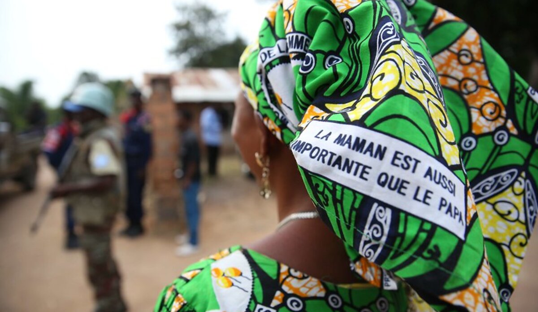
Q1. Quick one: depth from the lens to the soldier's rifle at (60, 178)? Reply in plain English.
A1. The distance from the camera to the soldier's rifle at (60, 178) comes out to 3.4 m.

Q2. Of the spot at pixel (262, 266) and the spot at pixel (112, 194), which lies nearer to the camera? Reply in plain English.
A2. Between the spot at pixel (112, 194) and the spot at pixel (262, 266), the nearer to the camera turns out to be the spot at pixel (262, 266).

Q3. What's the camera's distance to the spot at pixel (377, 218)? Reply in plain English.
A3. The distance from the camera to the spot at pixel (377, 218) is 1.1 m.

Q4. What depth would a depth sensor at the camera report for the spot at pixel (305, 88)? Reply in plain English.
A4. The z-distance from the camera to the spot at pixel (305, 88) is 1.2 m.

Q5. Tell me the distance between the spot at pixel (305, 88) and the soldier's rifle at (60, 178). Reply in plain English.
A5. The Euclidean distance from the spot at pixel (305, 88) to the soldier's rifle at (60, 178) measures 2.7 m.

